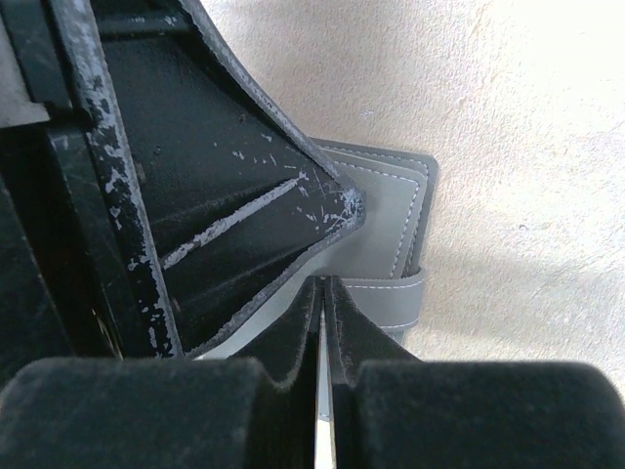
(1) What's the distance to point column 581, row 182 from the camera position?
Solution: 0.146 metres, roughly.
(2) How far away does point column 387, row 152 sit from the point where this was shot?
Solution: 0.155 metres.
(3) Check the photo: how much farther is point column 256, row 273 than point column 162, row 117?
Solution: Something like 0.028 metres.
(4) nearer the camera? point column 218, row 362 or point column 142, row 225
Solution: Point column 218, row 362, I think.
(5) Depth estimate for point column 188, row 199, please.
Solution: It's about 0.090 metres away.
(6) how far away is point column 218, row 362 from point column 581, row 182
Solution: Roughly 0.154 metres.
